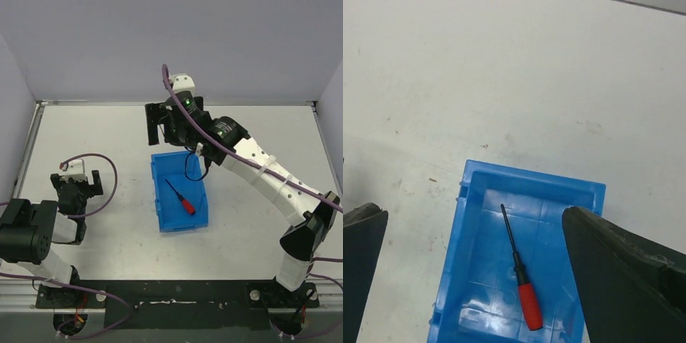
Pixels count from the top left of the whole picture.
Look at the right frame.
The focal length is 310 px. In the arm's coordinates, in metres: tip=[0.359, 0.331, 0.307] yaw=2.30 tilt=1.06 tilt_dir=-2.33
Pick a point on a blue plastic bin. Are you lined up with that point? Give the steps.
Blue plastic bin: at (453, 258)
Going straight down, the gripper lands at: (504, 221)
Offset right in the image: about -0.049 m
Offset up in the image: about -0.041 m
Image right, in the arm's axes = (cos(yaw), sin(yaw)) = (cos(2.30), sin(2.30)) = (-0.666, 0.746)
Image up, in the arm's axes = (-sin(yaw), cos(yaw)) = (-0.746, -0.666)
Move = offset right * image right + offset up * image up = -0.049 * (-0.666, 0.746) + (-0.041) * (-0.746, -0.666) = (0.063, -0.009) m
Target = tip + move = (0.359, 0.331) + (0.063, -0.009) = (0.422, 0.322) m
Length of the move = sqrt(0.063^2 + (-0.009)^2) = 0.064 m
Lined up (within 0.02 m)? 0.064 >= 0.02, so no
